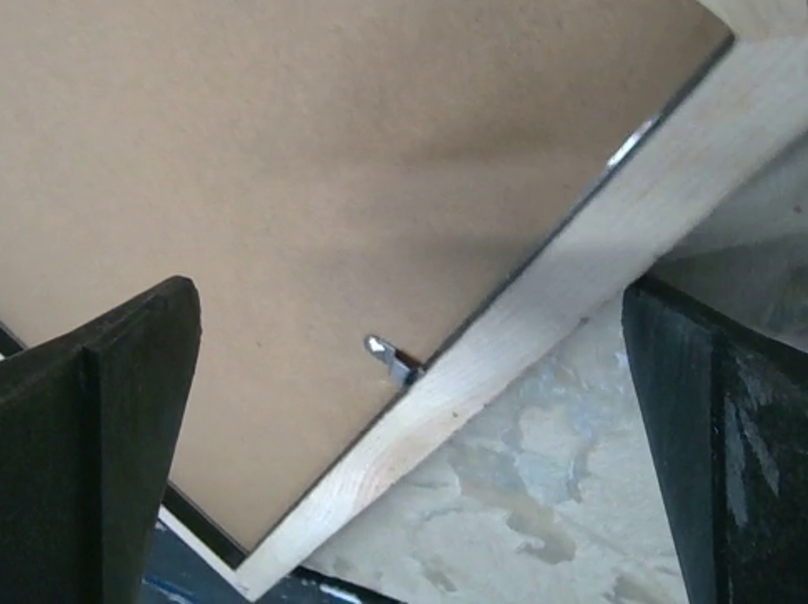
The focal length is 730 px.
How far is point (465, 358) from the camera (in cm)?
17.9
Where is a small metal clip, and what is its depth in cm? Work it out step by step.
Location: (404, 370)
Edges: (363, 342), (415, 378)
Apparent size = √((415 - 363)² + (378 - 342)²) = 63 px
Actual size ≈ 1.7 cm
Depth = focal length · actual size / apparent size = 730 · 1.7 / 63 = 19.7 cm
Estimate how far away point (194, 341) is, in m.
0.145
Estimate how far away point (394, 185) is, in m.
0.168
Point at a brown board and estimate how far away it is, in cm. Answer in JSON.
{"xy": [242, 47], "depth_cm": 17.1}
